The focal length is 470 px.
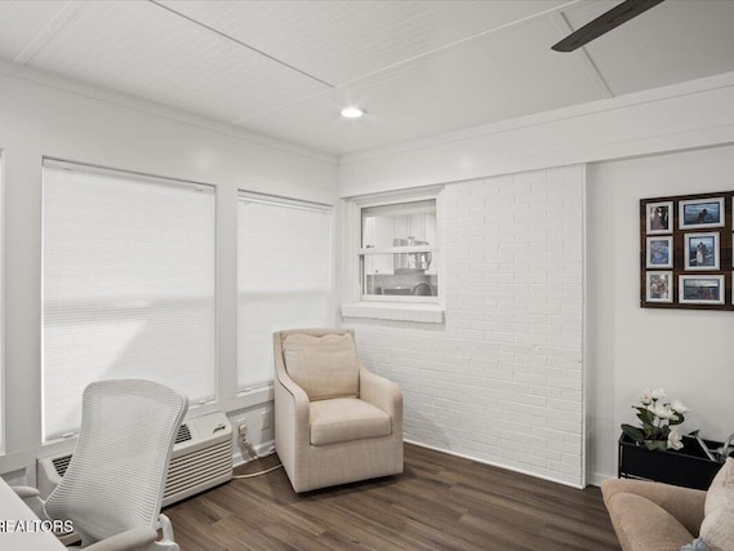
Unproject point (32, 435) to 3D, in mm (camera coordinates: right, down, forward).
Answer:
(-1757, 841, 2470)

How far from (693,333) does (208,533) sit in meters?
2.94

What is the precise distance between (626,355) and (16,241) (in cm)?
355

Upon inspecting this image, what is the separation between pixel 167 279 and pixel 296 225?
4.04ft

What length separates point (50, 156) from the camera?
2.53 m

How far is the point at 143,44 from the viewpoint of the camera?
2.21m

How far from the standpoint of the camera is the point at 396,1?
6.09 feet

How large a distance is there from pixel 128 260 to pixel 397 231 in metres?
2.18

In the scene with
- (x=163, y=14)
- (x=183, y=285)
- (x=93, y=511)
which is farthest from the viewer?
(x=183, y=285)

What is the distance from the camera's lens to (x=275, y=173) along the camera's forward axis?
375 centimetres

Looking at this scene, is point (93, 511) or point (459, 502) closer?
point (93, 511)

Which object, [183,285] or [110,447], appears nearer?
[110,447]

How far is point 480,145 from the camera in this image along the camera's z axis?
345 cm

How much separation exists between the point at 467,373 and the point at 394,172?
1751 millimetres

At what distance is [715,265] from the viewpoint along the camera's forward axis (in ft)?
8.66

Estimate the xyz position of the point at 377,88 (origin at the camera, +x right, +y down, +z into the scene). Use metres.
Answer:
(0.06, -1.09, 2.73)

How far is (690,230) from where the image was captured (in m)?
2.71

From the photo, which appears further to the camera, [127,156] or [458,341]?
[458,341]

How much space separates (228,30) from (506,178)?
2.09 m

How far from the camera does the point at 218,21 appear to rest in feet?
6.55

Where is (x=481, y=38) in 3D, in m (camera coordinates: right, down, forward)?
(0.52, -1.08, 2.13)

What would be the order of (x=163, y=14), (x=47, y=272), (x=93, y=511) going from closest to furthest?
(x=93, y=511), (x=163, y=14), (x=47, y=272)

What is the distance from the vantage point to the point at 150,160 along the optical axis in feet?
9.68
